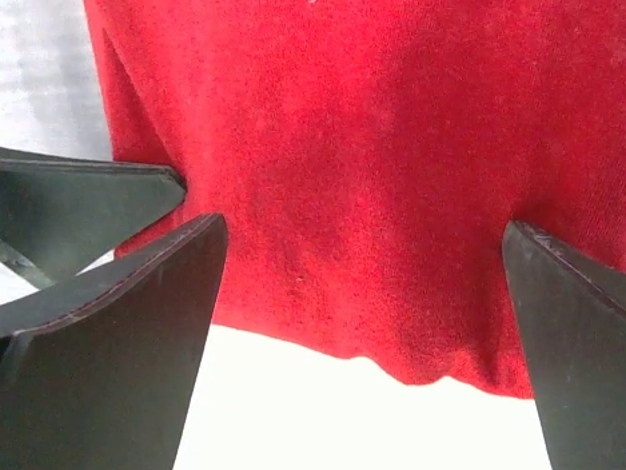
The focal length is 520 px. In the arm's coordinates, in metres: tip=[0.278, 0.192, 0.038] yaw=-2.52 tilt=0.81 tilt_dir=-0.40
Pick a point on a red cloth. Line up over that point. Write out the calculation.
Red cloth: at (389, 54)
Where the gripper would land: (376, 225)
Gap right in the picture ≈ 0.004 m
Gap up in the picture ≈ 0.050 m
Picture right, in the arm's axes = (cos(yaw), sin(yaw)) = (cos(-2.52), sin(-2.52)) = (-0.813, -0.582)
Picture up, in the arm's axes = (-sin(yaw), cos(yaw)) = (0.582, -0.813)
Move = gap right × picture right + gap up × picture up = 0.004 × (-0.813, -0.582) + 0.050 × (0.582, -0.813) = (0.026, -0.043) m
Goal = tip + move = (0.278, 0.192) + (0.026, -0.043) = (0.304, 0.149) m
Length of the move = √(0.026² + (-0.043)²) = 0.050 m
Lined up before the move (within 0.02 m)? 0.050 ≥ 0.02, so no
